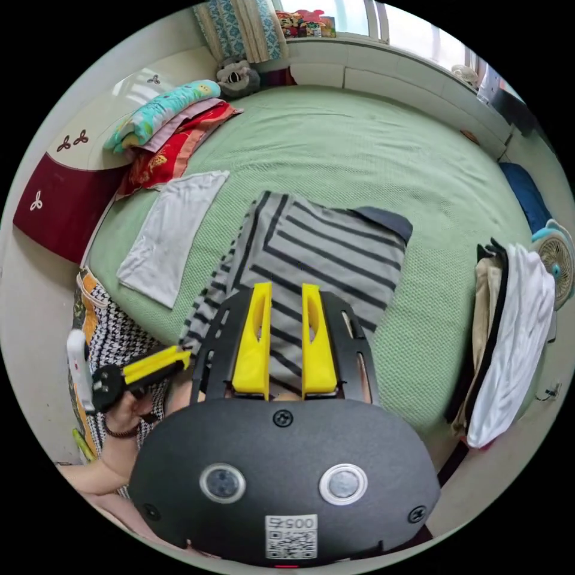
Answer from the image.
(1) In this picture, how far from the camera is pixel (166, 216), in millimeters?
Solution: 405
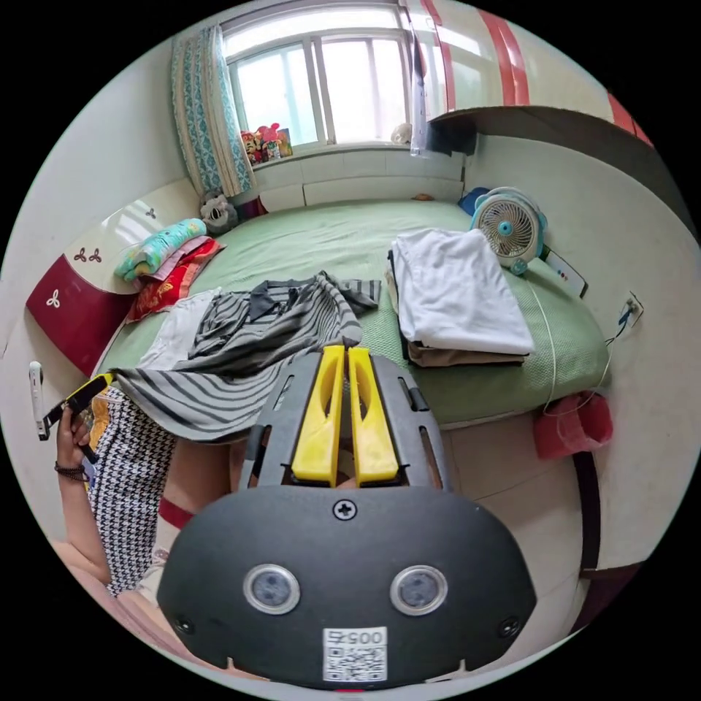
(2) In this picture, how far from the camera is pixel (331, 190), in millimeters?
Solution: 1434
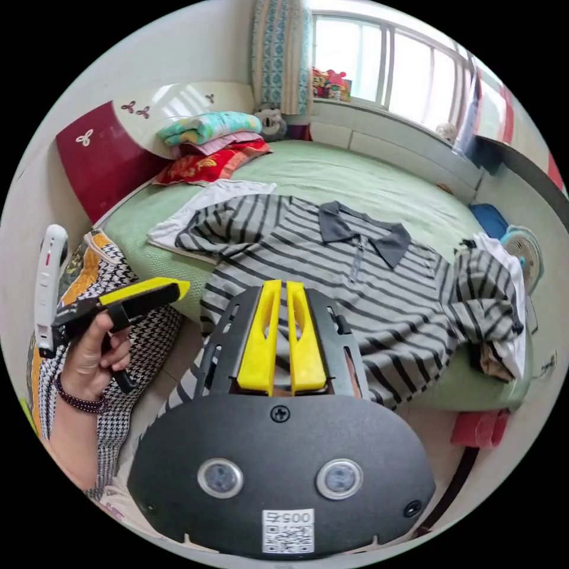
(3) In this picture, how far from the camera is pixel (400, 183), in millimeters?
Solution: 813
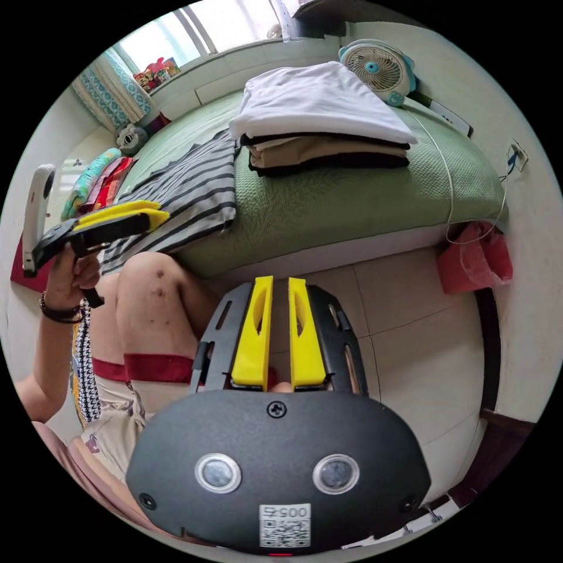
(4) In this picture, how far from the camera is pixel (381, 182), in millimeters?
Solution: 252
